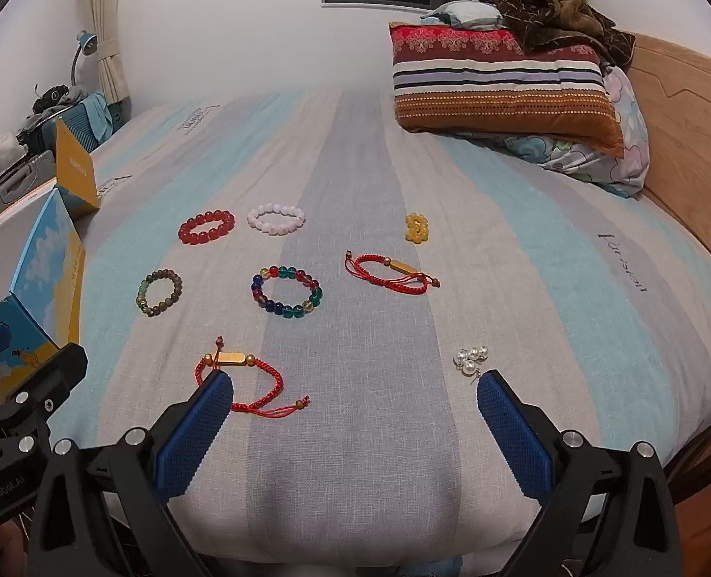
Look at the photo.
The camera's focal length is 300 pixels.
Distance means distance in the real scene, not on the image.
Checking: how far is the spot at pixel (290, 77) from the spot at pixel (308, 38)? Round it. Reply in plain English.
Straight-line distance, the spot at pixel (290, 77) to the spot at pixel (308, 38): 19 cm.

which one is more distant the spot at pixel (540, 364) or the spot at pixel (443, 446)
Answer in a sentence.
Of the spot at pixel (540, 364) and the spot at pixel (443, 446), the one with the larger depth is the spot at pixel (540, 364).

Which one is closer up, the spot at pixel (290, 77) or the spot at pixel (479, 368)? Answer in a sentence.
Checking the spot at pixel (290, 77) against the spot at pixel (479, 368), the one with less depth is the spot at pixel (479, 368).

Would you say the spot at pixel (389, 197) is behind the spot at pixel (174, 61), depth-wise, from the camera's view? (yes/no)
no

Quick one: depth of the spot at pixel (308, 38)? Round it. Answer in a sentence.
The camera depth at the spot at pixel (308, 38) is 89 cm.

